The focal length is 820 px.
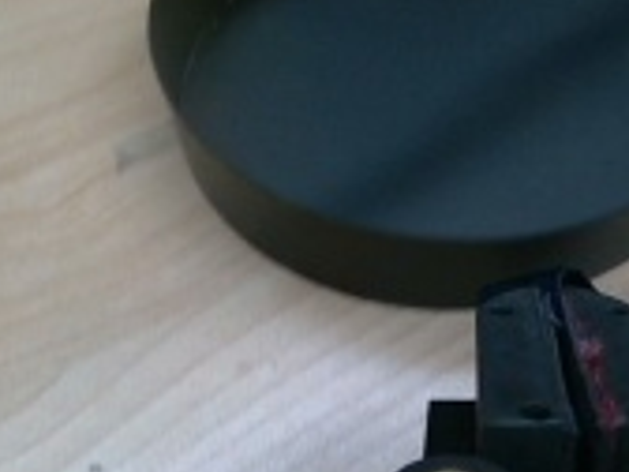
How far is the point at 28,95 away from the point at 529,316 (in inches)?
7.31

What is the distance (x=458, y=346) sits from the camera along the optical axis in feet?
0.62

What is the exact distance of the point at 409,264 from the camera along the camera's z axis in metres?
0.18

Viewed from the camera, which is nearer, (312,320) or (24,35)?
(312,320)

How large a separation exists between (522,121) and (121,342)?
0.396ft

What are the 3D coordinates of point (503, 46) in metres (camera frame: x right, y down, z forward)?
(0.057, -0.057, 0.245)

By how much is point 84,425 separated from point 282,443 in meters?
0.04

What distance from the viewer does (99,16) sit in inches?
10.60

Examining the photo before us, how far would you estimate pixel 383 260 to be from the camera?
0.18m

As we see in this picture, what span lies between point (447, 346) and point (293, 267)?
0.140 feet

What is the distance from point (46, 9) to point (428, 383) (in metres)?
0.17

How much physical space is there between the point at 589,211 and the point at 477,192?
0.099 ft

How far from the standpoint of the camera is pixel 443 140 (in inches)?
8.87

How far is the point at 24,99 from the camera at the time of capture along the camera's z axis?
0.821 ft

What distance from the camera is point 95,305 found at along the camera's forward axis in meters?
0.21

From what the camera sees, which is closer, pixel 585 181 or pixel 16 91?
pixel 585 181

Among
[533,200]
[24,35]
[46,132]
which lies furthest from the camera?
[24,35]

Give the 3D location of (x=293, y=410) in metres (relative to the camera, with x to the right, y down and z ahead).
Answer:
(-0.004, 0.039, 0.185)

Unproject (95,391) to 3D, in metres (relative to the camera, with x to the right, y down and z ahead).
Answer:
(-0.048, 0.035, 0.193)

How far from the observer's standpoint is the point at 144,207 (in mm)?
223

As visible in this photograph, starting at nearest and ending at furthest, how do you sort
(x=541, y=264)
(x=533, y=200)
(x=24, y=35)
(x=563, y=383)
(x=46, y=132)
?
(x=563, y=383)
(x=541, y=264)
(x=533, y=200)
(x=46, y=132)
(x=24, y=35)

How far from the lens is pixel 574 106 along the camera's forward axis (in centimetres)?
22.9

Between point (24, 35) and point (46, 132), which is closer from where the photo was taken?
point (46, 132)
